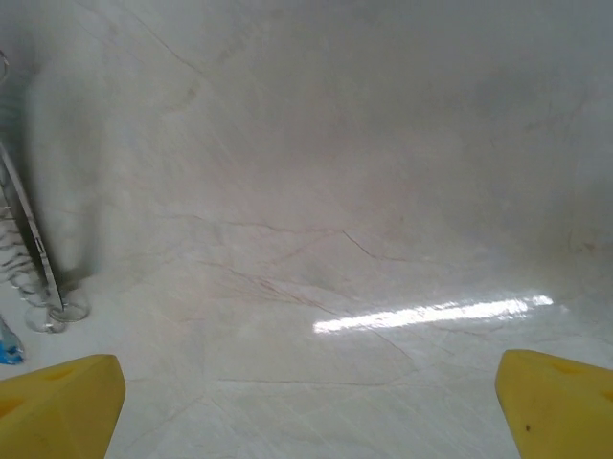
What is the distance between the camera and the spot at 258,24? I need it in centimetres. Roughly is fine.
approximately 14 centimetres
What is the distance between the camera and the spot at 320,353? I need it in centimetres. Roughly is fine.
approximately 17 centimetres
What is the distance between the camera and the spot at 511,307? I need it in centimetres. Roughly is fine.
approximately 12 centimetres
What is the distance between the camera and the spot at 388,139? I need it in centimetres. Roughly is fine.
approximately 13 centimetres
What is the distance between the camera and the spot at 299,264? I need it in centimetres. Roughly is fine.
approximately 16 centimetres
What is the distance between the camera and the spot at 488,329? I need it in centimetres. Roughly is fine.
approximately 13 centimetres
